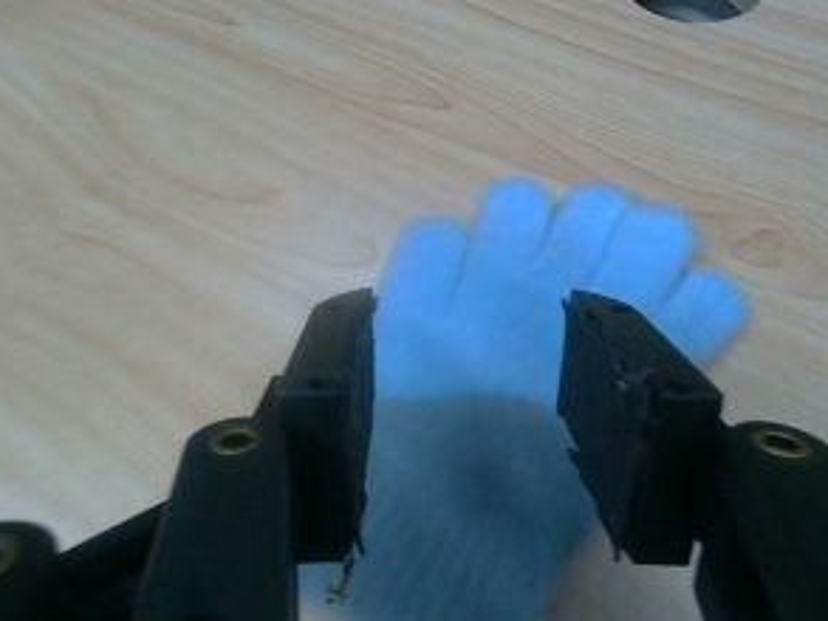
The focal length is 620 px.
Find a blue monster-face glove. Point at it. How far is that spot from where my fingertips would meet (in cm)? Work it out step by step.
Where the fingertips would meet: pixel (457, 351), depth ≈ 11.2 cm
Blue monster-face glove: pixel (478, 520), depth ≈ 12.0 cm
Forward = object depth - fingertip depth = 12.0 - 11.2 = 0.8 cm
Right of the fingertips ≈ 0.5 cm
Down from the fingertips ≈ 3.4 cm
Straight-line distance = √(forward² + right² + down²) = √(0.8² + 0.5² + 3.4²) = 3.5 cm
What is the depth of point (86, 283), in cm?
18.1
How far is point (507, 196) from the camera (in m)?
0.176
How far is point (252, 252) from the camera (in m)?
0.181
